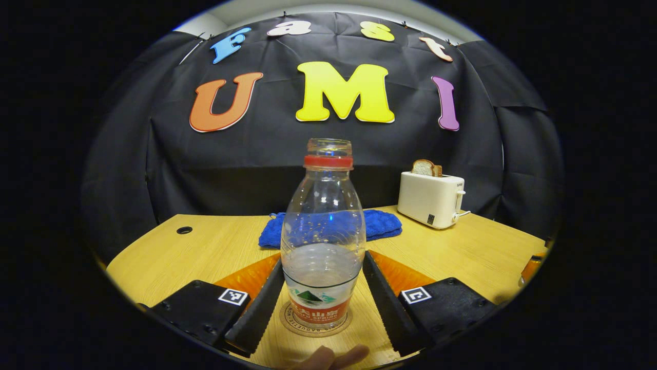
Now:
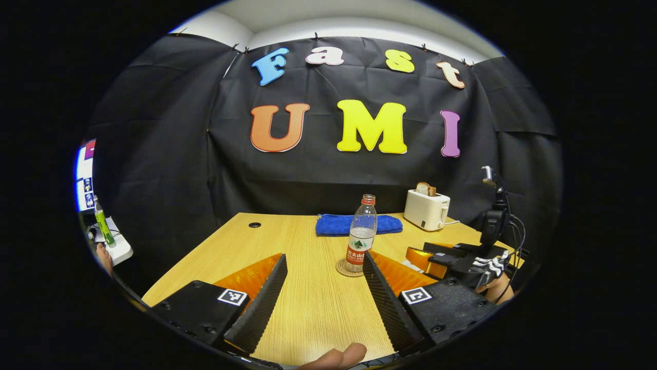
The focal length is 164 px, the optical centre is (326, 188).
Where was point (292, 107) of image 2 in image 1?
[242, 77]
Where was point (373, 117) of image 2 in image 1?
[346, 79]
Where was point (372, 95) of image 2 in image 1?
[344, 57]
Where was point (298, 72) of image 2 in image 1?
[256, 45]
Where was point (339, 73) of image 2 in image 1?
[303, 40]
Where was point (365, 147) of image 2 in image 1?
[336, 114]
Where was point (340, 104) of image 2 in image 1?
[301, 66]
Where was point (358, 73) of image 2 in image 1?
[326, 39]
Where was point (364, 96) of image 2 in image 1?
[333, 58]
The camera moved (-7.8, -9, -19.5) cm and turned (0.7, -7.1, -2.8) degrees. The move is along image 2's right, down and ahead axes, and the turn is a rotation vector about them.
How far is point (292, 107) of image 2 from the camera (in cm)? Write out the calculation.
Same point in image 1: (242, 77)
Lens distortion: too large to triangulate
Depth ≈ 68.7 cm
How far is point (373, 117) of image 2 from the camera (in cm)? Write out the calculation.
Same point in image 1: (346, 79)
Lens distortion: too large to triangulate
Depth ≈ 70.0 cm
